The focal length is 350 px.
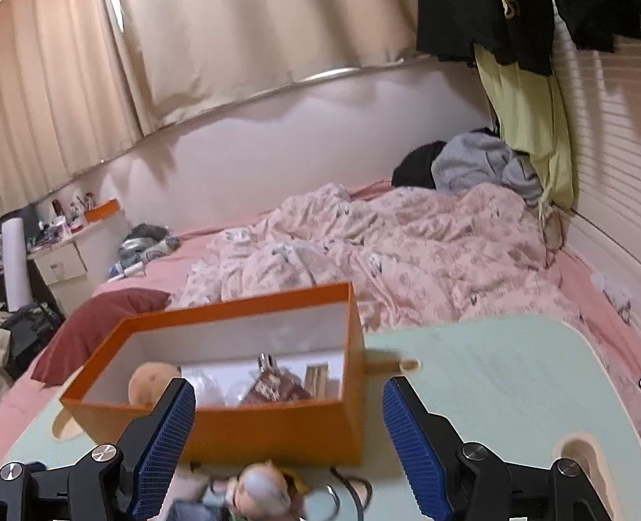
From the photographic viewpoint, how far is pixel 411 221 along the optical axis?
1.13 m

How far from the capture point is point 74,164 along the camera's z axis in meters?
1.45

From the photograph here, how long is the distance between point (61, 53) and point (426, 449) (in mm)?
2111

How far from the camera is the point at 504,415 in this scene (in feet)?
0.63

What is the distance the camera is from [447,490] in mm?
59

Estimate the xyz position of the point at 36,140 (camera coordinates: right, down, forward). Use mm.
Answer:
(-1594, -749, 1390)

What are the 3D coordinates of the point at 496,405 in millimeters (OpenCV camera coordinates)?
(126, 97, 203)

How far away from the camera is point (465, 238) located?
0.85 metres

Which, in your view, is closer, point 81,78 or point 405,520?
point 405,520

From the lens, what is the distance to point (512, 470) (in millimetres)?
63

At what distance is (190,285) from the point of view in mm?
941

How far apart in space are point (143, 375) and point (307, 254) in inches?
21.53

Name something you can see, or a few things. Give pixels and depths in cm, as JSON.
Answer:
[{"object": "mint tray table", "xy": [502, 389], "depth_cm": 21.4}, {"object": "tan plush", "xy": [147, 382], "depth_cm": 26.9}]

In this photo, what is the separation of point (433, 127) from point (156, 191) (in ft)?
4.43

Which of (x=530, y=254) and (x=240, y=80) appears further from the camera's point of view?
(x=240, y=80)

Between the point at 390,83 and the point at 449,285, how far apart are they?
0.99 metres

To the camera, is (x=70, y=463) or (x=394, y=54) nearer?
(x=70, y=463)

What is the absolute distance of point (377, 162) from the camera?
4.728ft
